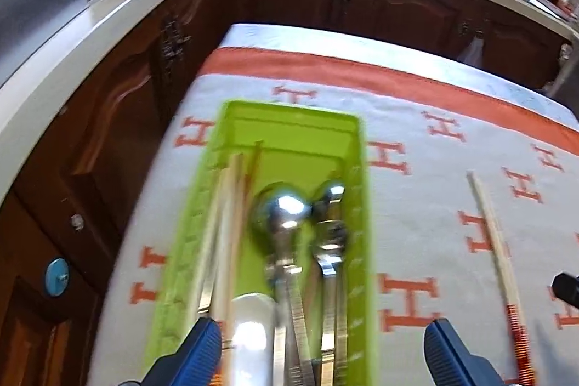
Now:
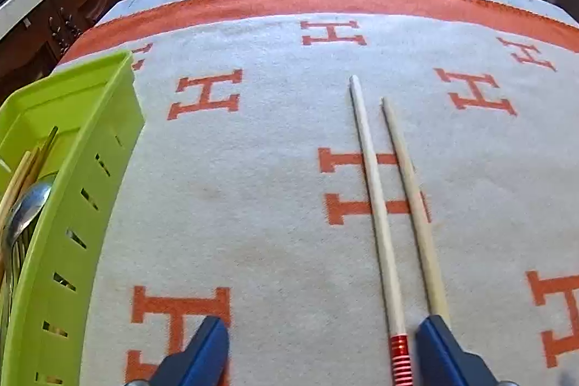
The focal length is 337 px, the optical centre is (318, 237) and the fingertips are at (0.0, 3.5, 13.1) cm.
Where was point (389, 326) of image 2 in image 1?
[506, 300]
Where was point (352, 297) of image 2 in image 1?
[485, 287]
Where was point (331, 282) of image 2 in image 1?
[476, 279]
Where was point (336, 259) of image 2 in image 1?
[476, 269]
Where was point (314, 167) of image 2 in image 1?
[459, 221]
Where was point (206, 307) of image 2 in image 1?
[423, 286]
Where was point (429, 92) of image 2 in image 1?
[501, 184]
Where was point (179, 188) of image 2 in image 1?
[390, 218]
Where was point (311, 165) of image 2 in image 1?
[457, 220]
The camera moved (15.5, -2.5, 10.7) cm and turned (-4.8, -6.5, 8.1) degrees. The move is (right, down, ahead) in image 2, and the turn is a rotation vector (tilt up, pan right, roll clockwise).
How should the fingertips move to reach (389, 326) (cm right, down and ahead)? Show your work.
Same point in image 1: (506, 300)
Lens distortion: too large to triangulate
Estimated depth ≈ 12.3 cm
Right of the camera ≈ 2.7 cm
Down from the camera ≈ 3.4 cm
From the fingertips = (right, down, depth) − fingertips = (2.7, 3.4, 12.3) − (0.0, 3.5, 13.1) = (2.7, -0.1, -0.8) cm
Would closing now pinch that exact spot? maybe
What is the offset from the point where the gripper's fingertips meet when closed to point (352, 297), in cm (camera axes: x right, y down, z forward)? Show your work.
Same point in image 1: (485, 287)
Lens distortion: too large to triangulate
Estimated depth ≈ 12.9 cm
Right of the camera = (x − centre x) × depth ÷ focal length = (352 − 318) × 12.9 ÷ 337 = 1.3 cm
Down from the camera = (y − centre y) × depth ÷ focal length = (297 − 237) × 12.9 ÷ 337 = 2.3 cm
From the fingertips = (right, down, depth) − fingertips = (1.3, 2.3, 12.9) − (0.0, 3.5, 13.1) = (1.3, -1.2, -0.2) cm
Would closing now pinch that exact spot? maybe
